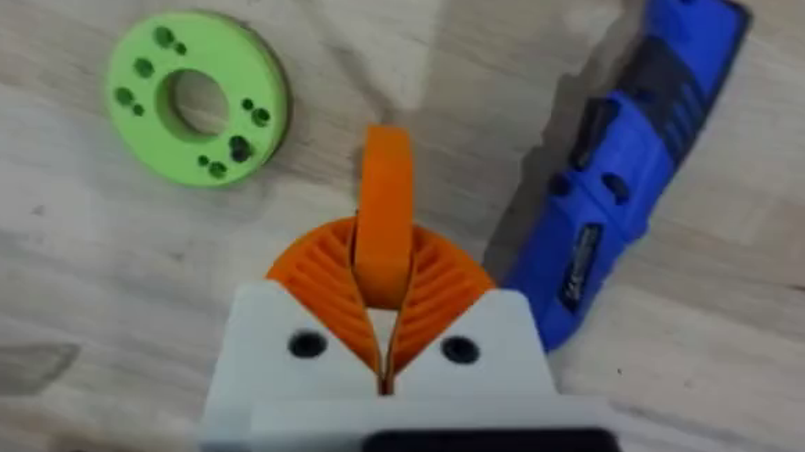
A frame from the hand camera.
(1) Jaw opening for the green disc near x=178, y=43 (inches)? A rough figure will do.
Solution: approximately 4 inches
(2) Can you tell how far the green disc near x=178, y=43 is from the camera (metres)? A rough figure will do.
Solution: approximately 0.24 metres
